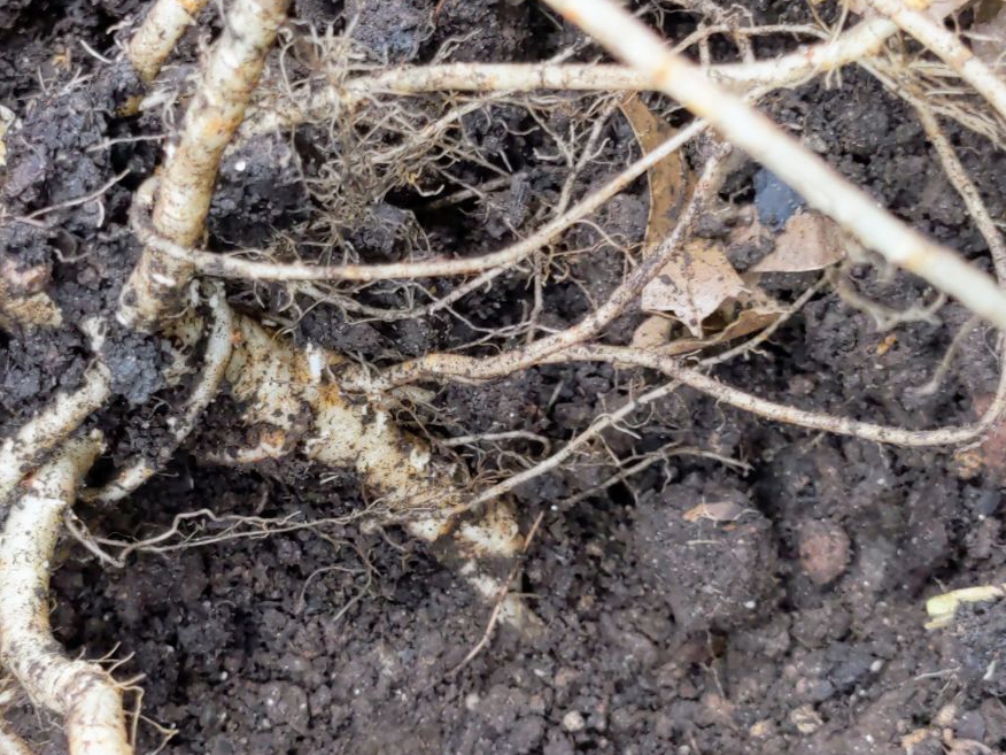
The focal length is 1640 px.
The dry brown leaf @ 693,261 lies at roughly 18.8 centimeters from the camera.
